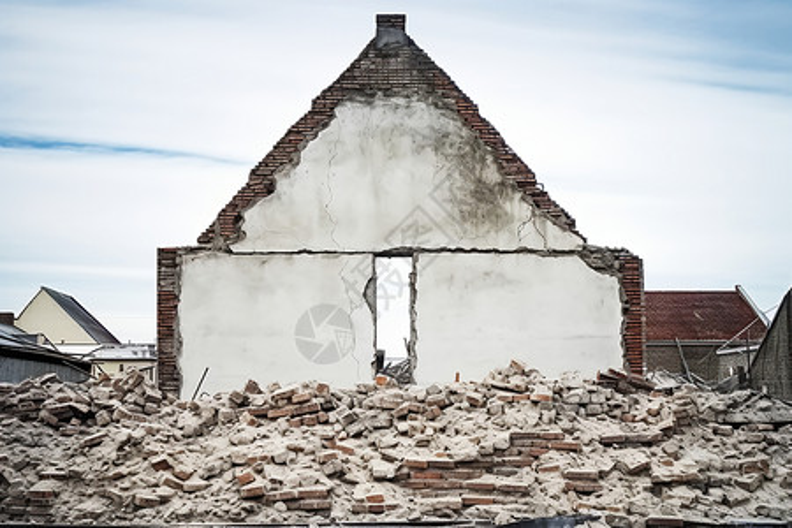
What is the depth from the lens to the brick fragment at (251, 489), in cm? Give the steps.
Edge pixels: (239, 493), (266, 488)
Actual size parallel to the image plane ≈ 24.3 cm
Apparent size = √((266 - 239)² + (493 - 488)²) = 27 px
Focal length ≈ 920 px
Distance = focal length · actual size / apparent size = 920 · 24.3 / 27 = 828.0 cm
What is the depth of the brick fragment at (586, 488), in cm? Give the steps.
Edge pixels: (564, 486), (602, 487)
Actual size parallel to the image plane ≈ 35.2 cm
Apparent size = √((602 - 564)² + (487 - 486)²) = 38 px
Distance = focal length · actual size / apparent size = 920 · 35.2 / 38 = 852.2 cm
